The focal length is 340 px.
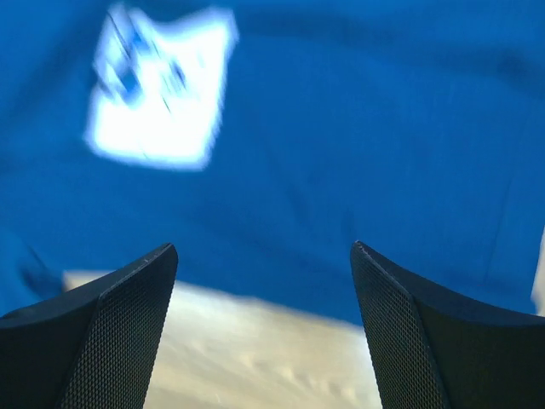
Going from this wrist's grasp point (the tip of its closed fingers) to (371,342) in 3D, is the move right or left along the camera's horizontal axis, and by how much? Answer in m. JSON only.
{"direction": "right", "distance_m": 0.042}

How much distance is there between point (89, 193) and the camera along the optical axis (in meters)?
0.300

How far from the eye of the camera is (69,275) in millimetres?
307

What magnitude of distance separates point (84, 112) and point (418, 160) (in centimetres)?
29.6

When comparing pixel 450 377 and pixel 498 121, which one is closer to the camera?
pixel 450 377

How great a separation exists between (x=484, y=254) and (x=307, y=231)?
0.138m

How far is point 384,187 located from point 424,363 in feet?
0.665

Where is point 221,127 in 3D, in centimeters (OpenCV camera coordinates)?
(-4.6, -6.8, 28.8)

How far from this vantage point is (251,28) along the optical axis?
11.21 inches

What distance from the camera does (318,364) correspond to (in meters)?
0.276

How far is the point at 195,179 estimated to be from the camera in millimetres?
290

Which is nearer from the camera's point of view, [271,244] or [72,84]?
[271,244]

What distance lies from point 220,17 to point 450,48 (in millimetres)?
192

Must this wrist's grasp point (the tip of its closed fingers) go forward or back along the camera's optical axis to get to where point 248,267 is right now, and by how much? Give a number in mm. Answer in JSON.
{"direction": "forward", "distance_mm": 133}

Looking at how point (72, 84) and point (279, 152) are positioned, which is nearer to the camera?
point (279, 152)

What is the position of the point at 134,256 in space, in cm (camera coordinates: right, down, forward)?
(-12.5, 4.4, 29.7)

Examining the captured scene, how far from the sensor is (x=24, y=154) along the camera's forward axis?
1.006 feet

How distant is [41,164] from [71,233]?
0.070m

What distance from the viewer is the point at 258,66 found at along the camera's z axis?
284mm

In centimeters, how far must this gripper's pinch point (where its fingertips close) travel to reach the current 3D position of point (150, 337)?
5.6

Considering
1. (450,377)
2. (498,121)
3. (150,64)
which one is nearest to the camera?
(450,377)

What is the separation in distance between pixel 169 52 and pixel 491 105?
0.892 ft

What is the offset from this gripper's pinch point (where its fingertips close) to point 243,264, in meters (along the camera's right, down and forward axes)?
(-0.020, 0.029, 0.133)

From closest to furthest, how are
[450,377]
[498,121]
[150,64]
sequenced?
[450,377], [498,121], [150,64]

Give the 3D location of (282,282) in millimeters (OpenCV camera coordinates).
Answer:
(6, 63, 278)

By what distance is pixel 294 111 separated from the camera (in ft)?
0.915

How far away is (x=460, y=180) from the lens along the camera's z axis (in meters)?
0.259
